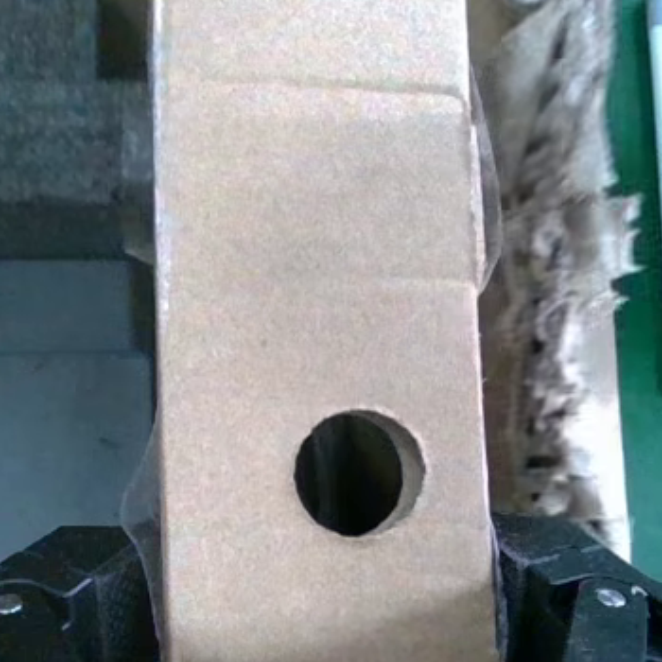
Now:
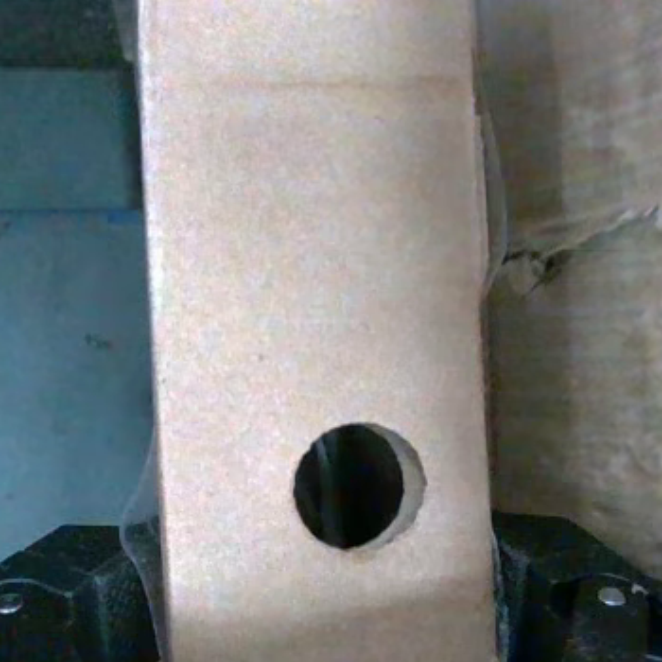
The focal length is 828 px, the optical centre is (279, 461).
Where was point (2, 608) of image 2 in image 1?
on the gripper
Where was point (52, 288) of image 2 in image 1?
[77, 403]
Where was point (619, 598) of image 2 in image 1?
on the gripper
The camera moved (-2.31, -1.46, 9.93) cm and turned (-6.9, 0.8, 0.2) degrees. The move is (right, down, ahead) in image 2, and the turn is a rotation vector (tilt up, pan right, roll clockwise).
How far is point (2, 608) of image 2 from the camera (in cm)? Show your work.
Same point in image 1: it moves with the camera, so can't triangulate
Depth: about 11.0 cm
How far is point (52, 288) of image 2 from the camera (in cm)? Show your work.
Same point in image 1: (77, 403)
Lens distortion: small
Corrected for the turn = (77, 403) rotated by (6.9, -0.8, -0.2) degrees = (61, 302)
Parallax in y = 302 - 288 = 14 px
Pixels from centre = 302 - 461 = -159 px
Depth = (focal length * move down - pixels from centre * move ahead) / parallax = (828 * (-1.46) - (-159) * 9.93) / 14 = (-1208.88 - (-1578.87)) / 14 = 369.99 / 14 = 26.4 cm
